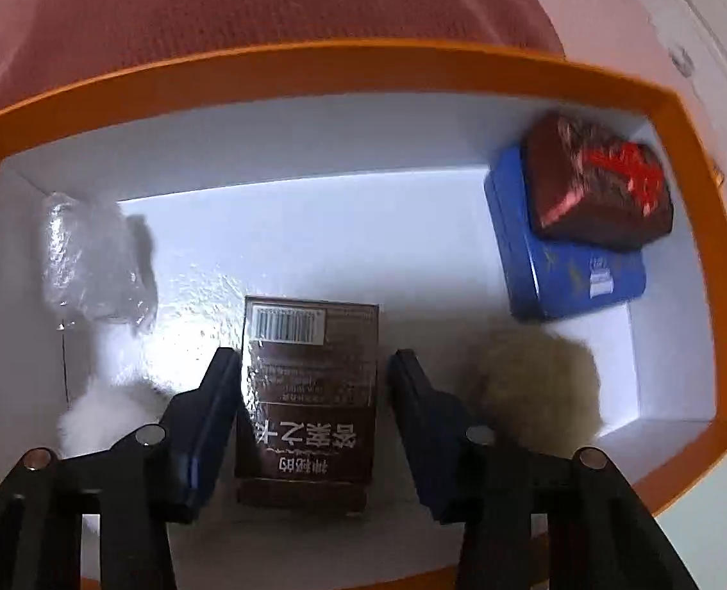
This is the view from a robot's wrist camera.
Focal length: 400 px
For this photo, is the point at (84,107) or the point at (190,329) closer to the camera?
The point at (84,107) is nearer.

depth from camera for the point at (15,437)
It's 8.9 cm away.

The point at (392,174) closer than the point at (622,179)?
No.

